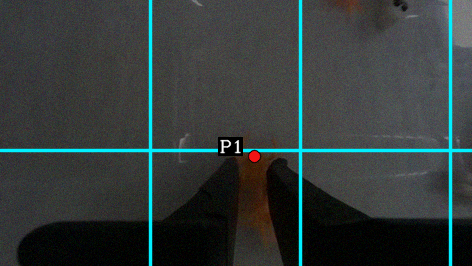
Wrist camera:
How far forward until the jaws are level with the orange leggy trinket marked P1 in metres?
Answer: 0.006 m
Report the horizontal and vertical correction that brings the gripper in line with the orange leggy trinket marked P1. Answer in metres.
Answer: 0.001 m left / 0.005 m up
